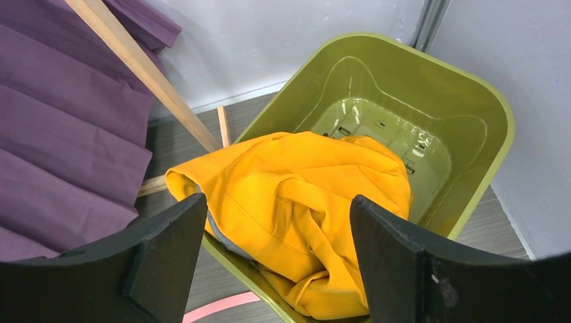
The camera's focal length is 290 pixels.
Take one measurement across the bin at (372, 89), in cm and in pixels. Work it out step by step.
Real size ≈ 28.3 cm
Edge pixels: (291, 79), (495, 172)
Apparent size = √((495 - 291)² + (172 - 79)²) = 224 px
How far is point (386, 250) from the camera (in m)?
0.098
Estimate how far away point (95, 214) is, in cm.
40.0
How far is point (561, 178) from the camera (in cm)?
38.5
